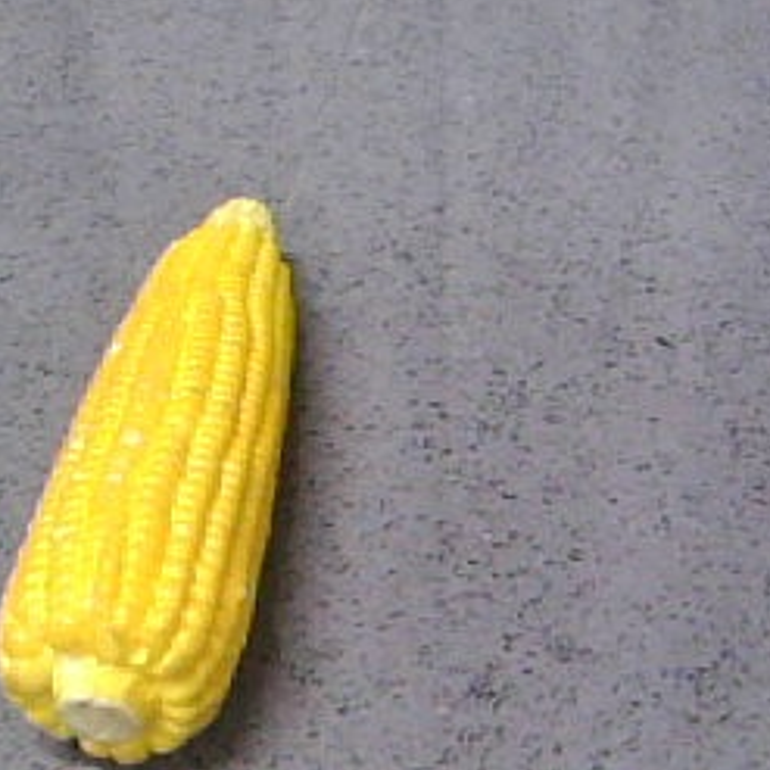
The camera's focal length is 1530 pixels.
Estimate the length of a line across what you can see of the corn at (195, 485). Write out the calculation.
Actual span: about 4.8 cm
Opposite edges: (65, 440), (268, 511)
Span in the image = sqrt((268 - 65)^2 + (511 - 440)^2) = 215 px
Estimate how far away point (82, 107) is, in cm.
54.2
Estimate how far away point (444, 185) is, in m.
0.51
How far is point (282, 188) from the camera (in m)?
0.50
